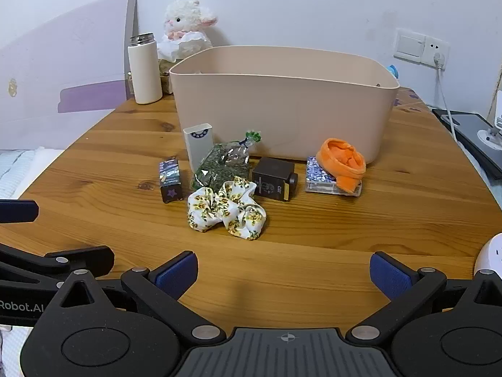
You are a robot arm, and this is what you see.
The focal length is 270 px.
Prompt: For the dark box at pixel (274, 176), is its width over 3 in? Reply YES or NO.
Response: NO.

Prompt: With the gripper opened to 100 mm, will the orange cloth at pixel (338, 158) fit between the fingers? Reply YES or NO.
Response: YES.

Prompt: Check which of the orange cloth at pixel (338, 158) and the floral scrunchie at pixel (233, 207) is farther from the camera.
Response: orange cloth

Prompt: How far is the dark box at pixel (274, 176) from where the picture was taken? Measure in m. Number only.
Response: 0.284

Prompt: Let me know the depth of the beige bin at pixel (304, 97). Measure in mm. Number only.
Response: 289

